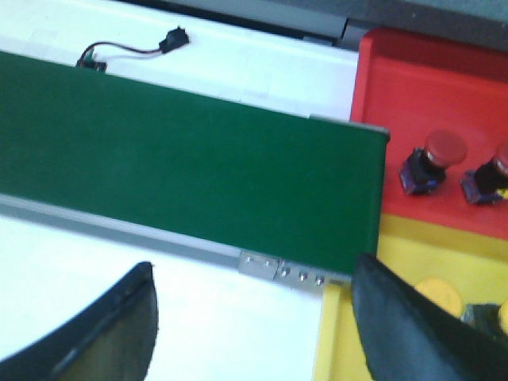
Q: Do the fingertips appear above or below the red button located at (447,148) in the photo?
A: below
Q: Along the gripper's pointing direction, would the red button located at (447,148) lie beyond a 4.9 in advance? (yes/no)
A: yes
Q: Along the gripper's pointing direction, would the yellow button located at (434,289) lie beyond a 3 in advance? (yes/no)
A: yes
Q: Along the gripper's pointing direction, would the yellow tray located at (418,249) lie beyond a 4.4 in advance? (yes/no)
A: yes
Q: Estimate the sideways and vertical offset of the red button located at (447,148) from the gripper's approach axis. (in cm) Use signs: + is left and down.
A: (-17.6, 2.8)
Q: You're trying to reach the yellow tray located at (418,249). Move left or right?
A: right
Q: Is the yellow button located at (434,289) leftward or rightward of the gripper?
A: right
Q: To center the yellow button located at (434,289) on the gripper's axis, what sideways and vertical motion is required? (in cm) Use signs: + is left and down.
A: (-13.9, 11.6)
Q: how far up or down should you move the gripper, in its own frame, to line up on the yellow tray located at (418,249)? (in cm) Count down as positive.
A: 13.3
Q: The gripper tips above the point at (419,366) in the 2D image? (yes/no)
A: yes
